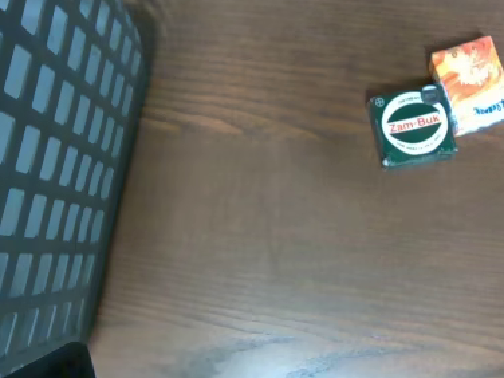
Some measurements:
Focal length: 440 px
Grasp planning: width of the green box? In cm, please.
6.5 centimeters
